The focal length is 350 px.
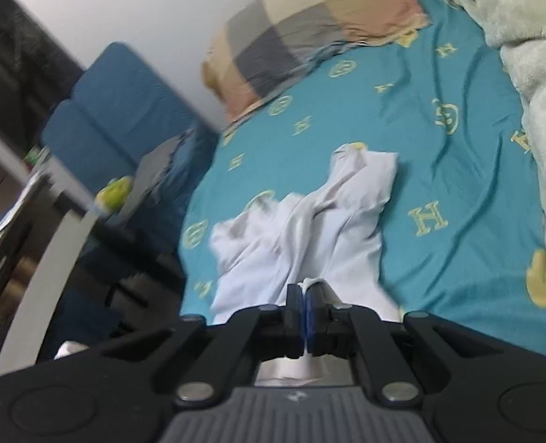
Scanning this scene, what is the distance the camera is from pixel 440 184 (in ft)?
1.41

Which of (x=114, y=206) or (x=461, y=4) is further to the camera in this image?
(x=114, y=206)

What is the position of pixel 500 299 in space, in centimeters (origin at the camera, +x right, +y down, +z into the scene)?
(22.0, 7.9, 28.2)

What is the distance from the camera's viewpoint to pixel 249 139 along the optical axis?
3.009ft

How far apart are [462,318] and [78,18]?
1.64m

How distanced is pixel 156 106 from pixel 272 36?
65.5cm

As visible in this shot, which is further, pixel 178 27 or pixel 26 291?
pixel 178 27

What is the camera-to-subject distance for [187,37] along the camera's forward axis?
3.978 feet

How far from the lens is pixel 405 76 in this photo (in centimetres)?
64.7

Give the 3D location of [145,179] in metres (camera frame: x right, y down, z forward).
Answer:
(-0.485, -0.156, 1.257)

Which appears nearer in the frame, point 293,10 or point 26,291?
point 26,291

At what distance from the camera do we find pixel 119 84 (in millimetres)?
1307

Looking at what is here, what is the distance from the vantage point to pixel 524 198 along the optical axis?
33.1 cm

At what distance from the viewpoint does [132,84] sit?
1318 mm

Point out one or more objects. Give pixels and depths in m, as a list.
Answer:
- teal bedsheet [444,180]: 0.432 m

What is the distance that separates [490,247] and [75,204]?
3.234 ft

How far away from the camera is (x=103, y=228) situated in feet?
3.11

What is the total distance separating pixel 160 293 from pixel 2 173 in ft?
4.30
